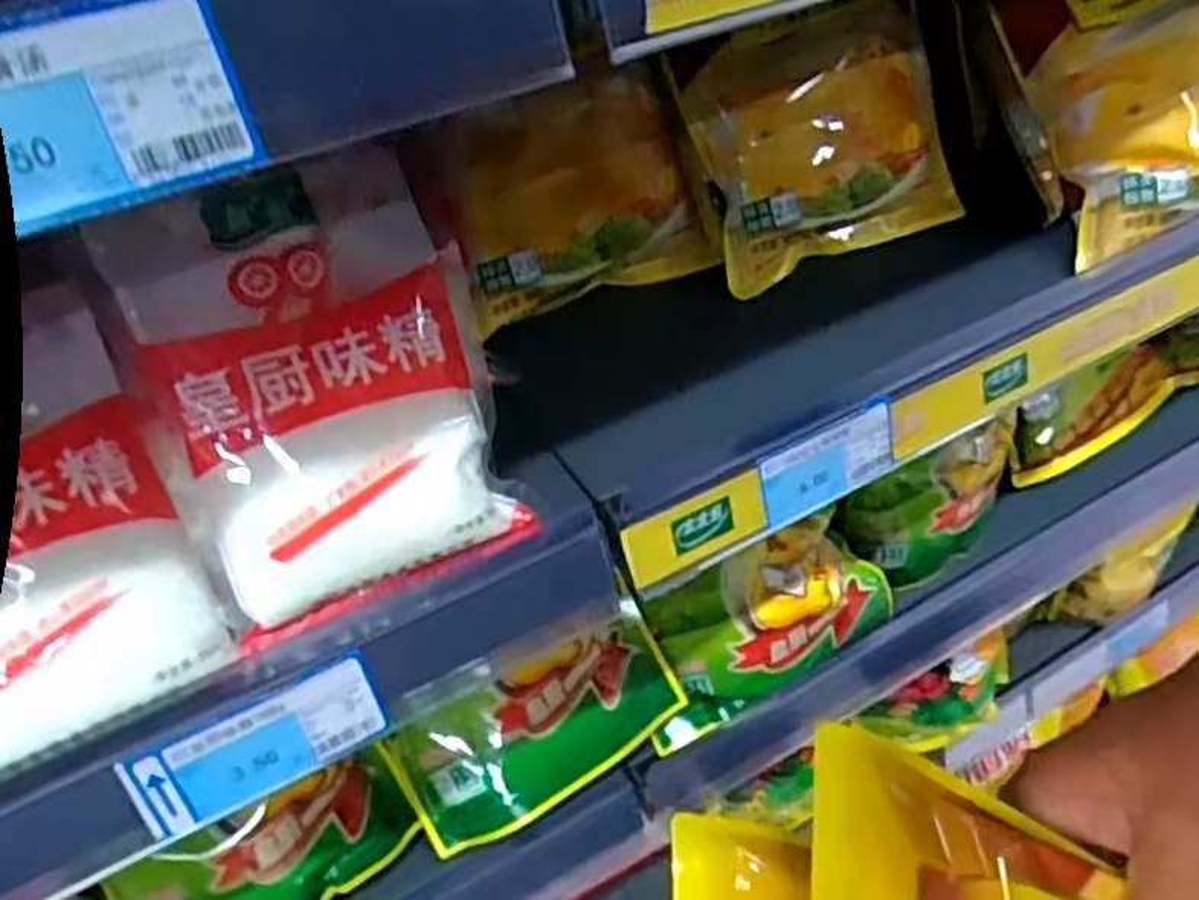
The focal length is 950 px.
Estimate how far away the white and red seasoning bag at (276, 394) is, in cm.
34.0
